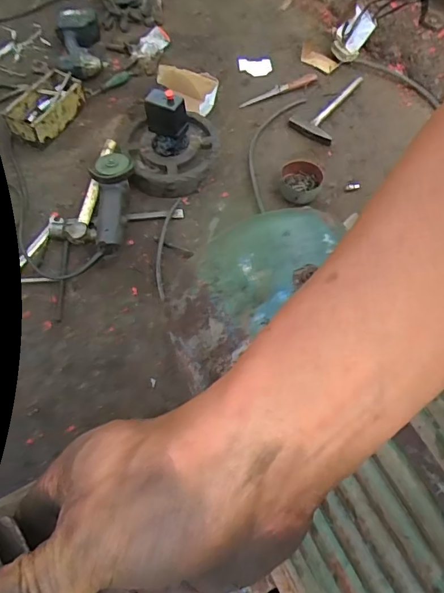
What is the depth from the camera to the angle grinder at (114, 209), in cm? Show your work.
Opposite edges: (107, 154), (115, 251)
True size parallel to the image plane ~ 23.1 cm
Apparent size = sqrt((115 - 107)**2 + (251 - 154)**2) = 97 px
Focal length ~ 450 px
Distance = focal length * true size / apparent size = 450 * 23.1 / 97 = 107.2 cm
